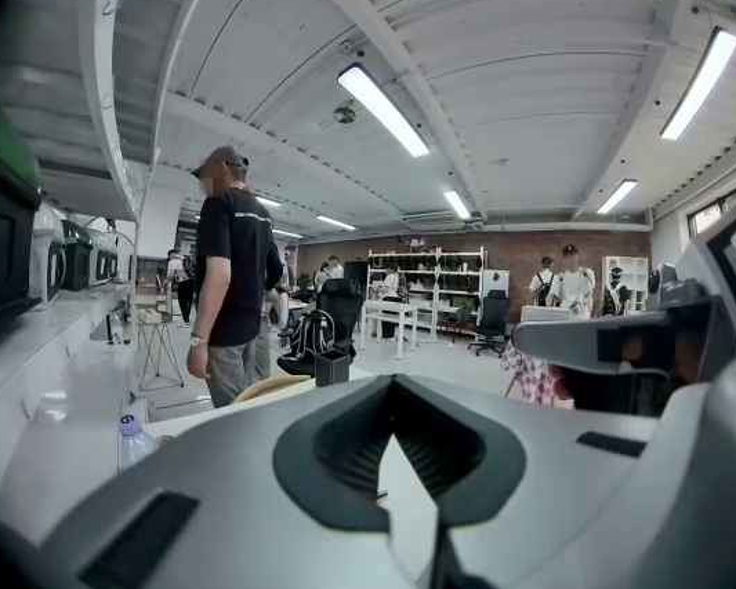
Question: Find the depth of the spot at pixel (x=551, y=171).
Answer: I'd estimate 75.1in.

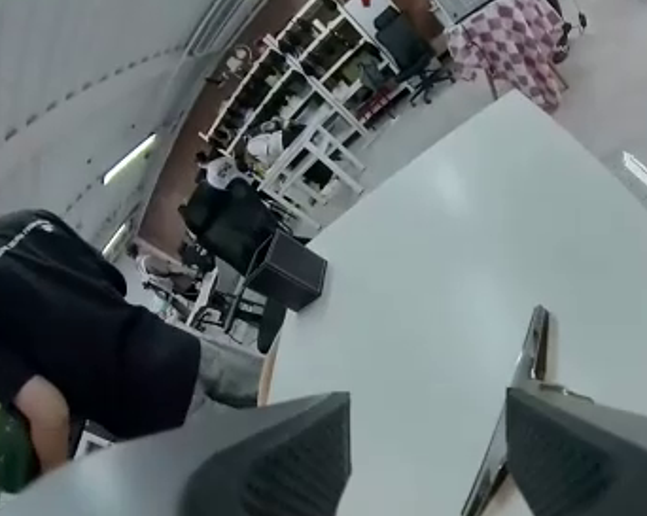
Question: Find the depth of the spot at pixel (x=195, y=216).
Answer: I'd estimate 64.5in.

